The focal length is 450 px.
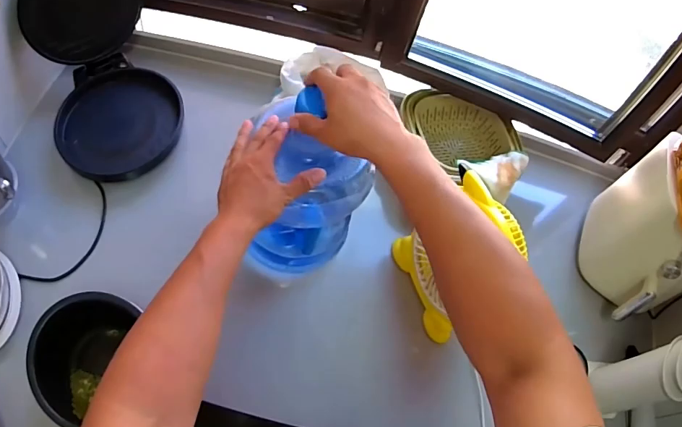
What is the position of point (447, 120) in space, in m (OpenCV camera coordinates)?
(0.237, -0.199, 0.948)

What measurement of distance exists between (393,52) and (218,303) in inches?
24.01

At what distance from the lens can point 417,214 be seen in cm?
41.6

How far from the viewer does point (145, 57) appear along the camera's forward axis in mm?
1019

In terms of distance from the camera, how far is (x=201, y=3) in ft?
2.90

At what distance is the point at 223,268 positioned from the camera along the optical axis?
42.7 cm

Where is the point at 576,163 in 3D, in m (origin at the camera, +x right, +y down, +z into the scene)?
(0.619, -0.116, 1.041)

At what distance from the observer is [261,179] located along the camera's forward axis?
50.2cm

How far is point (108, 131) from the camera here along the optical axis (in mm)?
807

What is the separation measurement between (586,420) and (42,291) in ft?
2.77

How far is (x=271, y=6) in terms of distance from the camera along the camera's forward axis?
0.90 meters

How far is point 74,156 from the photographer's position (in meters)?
0.78

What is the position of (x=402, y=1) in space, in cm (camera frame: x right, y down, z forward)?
(11.9, -37.4, 72.7)

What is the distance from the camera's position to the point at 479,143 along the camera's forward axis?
3.097 feet
